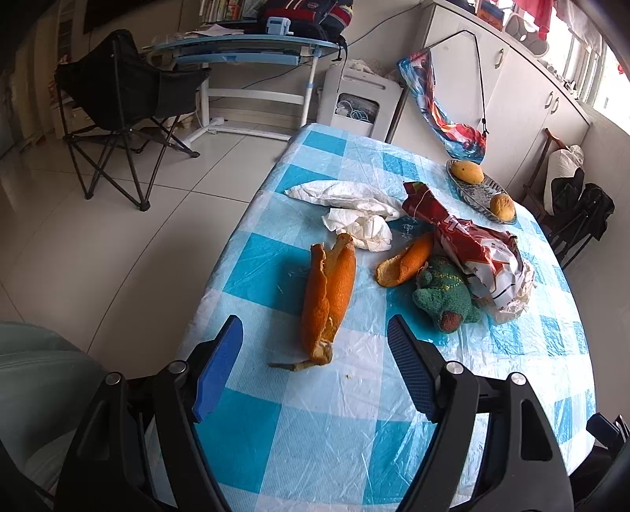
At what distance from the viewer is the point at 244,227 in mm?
184

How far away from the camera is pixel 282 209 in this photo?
20.5 cm

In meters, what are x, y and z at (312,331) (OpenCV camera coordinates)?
(-0.001, 0.038, 0.120)

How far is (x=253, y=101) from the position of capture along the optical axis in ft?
3.88

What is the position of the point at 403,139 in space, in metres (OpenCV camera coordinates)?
(0.445, -0.576, 1.047)

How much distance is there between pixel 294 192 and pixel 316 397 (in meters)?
0.17

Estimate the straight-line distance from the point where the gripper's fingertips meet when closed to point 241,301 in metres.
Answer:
0.05

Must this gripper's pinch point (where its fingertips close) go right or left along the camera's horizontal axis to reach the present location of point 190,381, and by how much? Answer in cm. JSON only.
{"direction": "left", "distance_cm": 4.2}

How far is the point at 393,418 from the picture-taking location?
0.11 m

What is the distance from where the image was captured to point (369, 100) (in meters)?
0.94

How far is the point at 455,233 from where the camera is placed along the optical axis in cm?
16.6

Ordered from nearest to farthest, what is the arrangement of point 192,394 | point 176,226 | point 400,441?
point 192,394 → point 400,441 → point 176,226

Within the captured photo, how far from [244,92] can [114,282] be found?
107.2cm

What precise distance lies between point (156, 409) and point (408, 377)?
93mm

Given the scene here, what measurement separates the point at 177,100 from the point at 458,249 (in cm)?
91.7

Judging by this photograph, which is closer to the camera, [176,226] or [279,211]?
[279,211]

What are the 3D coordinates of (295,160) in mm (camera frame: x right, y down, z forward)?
(-21, -108, 259)

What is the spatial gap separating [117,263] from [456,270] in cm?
84.7

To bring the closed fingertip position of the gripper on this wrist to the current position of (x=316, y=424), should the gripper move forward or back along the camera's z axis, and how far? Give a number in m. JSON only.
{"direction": "back", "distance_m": 0.024}

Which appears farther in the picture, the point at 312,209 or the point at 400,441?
the point at 312,209

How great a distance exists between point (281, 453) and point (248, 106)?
154.5 centimetres

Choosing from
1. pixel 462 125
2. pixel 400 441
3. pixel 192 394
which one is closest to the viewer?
pixel 192 394

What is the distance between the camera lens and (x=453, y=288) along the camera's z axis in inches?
6.04

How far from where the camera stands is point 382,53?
0.88 m

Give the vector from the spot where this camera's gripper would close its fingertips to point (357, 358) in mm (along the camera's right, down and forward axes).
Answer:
(26, 27, 5)

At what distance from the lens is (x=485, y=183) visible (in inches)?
13.25

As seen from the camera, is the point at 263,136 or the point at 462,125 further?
the point at 263,136
